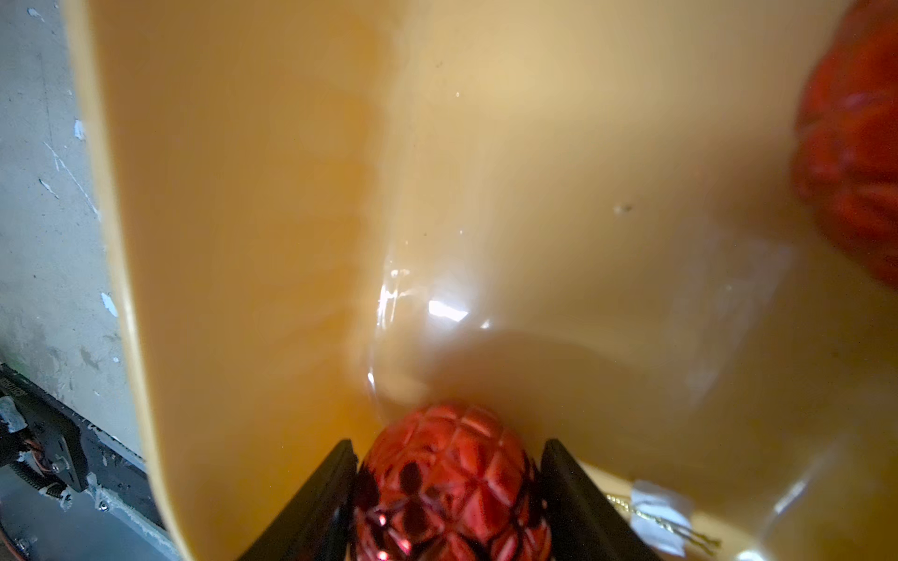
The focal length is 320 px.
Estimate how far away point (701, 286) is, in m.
0.076
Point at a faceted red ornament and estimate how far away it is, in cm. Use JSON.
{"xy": [447, 501], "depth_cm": 6.9}
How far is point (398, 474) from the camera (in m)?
0.074
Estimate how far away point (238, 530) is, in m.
0.086
